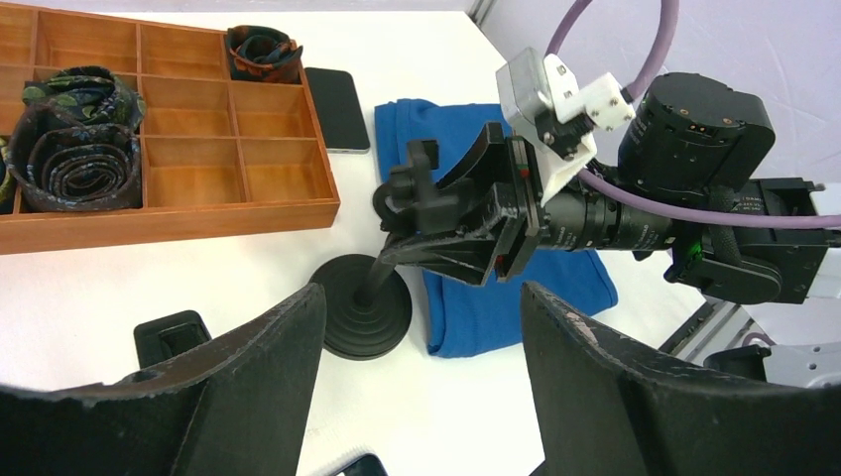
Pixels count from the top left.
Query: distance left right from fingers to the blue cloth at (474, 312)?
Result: Right 0.05m.
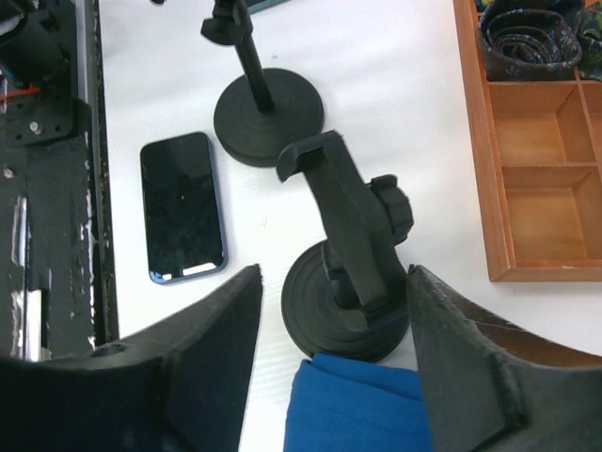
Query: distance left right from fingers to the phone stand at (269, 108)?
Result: Left 0.07m.
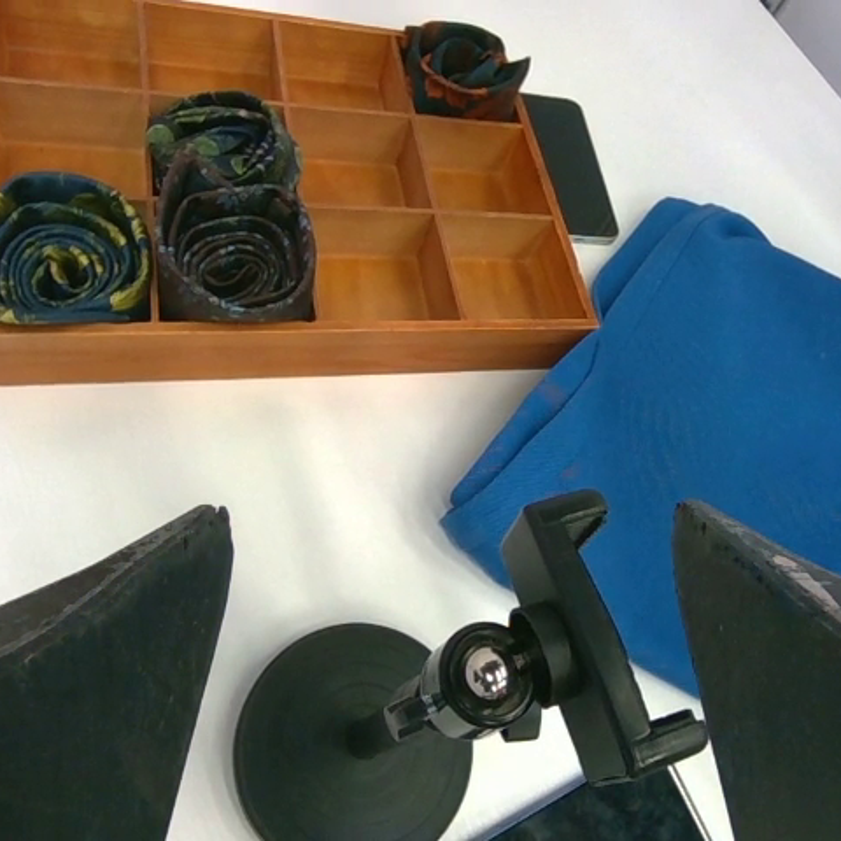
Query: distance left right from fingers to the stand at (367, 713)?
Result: Left 0.04m.
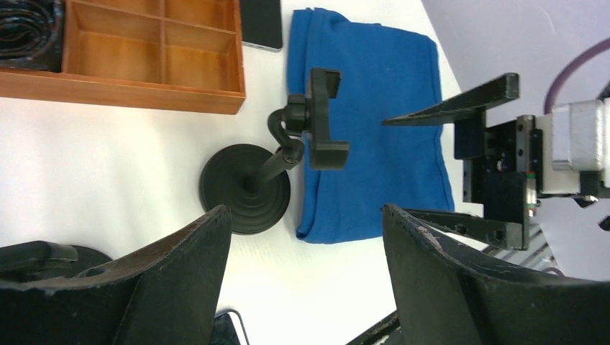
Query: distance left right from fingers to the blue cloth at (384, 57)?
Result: Right 0.12m.
